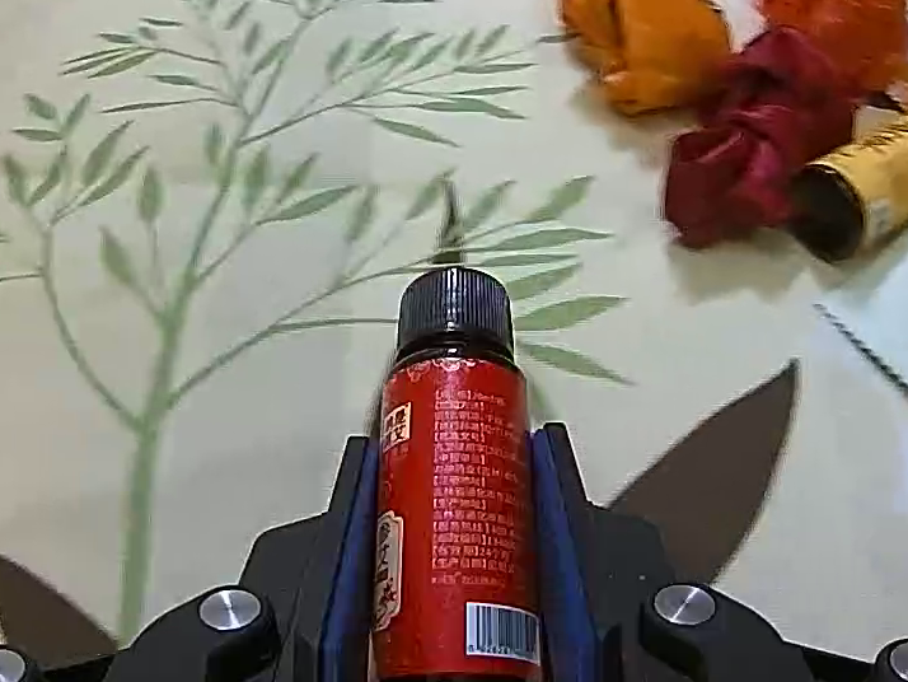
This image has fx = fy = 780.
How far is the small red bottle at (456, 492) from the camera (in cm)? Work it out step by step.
True size: about 2.1 cm
Endpoints: (378, 496), (528, 489)
Apparent size = sqrt((528 - 378)^2 + (496 - 489)^2) = 150 px
Distance = focal length * true size / apparent size = 780 * 2.1 / 150 = 10.9 cm
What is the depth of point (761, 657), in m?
0.068
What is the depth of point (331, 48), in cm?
24.1
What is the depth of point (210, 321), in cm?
16.6
